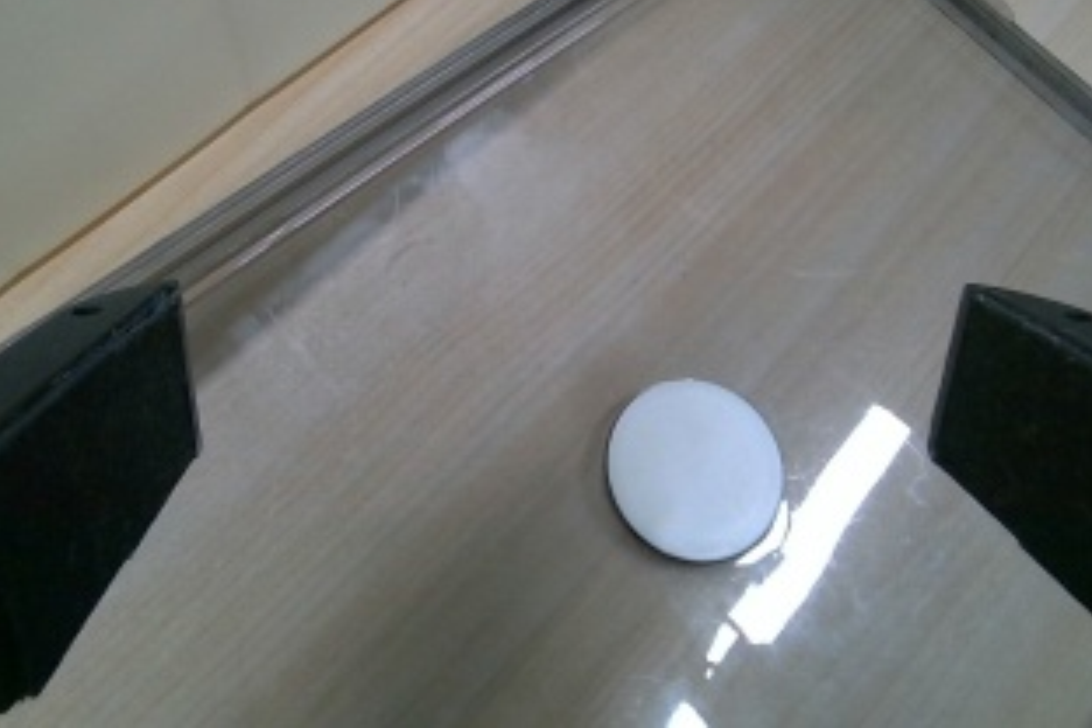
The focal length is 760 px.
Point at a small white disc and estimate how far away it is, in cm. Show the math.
Position in the image: (694, 449)
Opposite edges: (630, 406), (761, 537)
Span in pixels = √((761 − 630)² + (537 − 406)²) = 185 px
True span ≈ 3.5 cm
Distance = focal length × true span ÷ span in pixels = 760 × 3.5 ÷ 185 = 14.4 cm
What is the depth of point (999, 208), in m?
0.184
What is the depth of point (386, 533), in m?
0.144
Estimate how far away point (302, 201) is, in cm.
16.5
